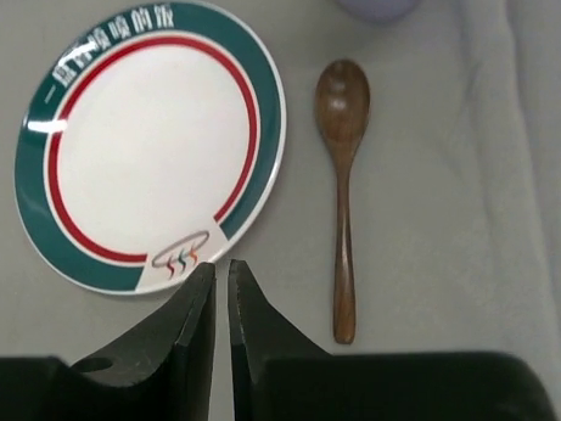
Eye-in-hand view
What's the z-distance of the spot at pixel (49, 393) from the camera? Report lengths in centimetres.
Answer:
3.1
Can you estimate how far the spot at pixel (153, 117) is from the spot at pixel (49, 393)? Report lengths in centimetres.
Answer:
31.1
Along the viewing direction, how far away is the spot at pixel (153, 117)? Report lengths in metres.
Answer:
0.324
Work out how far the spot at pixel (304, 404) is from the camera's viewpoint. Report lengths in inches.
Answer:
1.3
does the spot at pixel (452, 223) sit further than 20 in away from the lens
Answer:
No
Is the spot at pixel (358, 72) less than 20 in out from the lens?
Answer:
Yes
